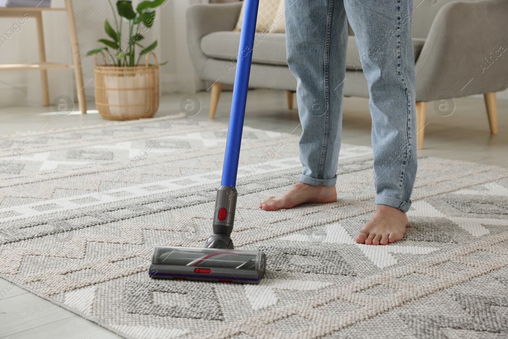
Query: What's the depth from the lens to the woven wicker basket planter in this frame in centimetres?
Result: Looks like 369 cm.
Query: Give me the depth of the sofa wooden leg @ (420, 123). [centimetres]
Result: Roughly 294 cm.
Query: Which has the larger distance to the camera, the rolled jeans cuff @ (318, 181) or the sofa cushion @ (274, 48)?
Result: The sofa cushion is the farther one.
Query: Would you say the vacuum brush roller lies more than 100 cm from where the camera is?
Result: Yep.
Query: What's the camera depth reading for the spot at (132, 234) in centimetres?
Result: About 197 cm from the camera.
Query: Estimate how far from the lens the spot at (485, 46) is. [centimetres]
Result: Close to 301 cm.
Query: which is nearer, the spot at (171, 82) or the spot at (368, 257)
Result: The nearer one is the spot at (368, 257).
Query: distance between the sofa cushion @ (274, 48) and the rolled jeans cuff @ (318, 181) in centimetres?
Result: The distance is about 125 cm.
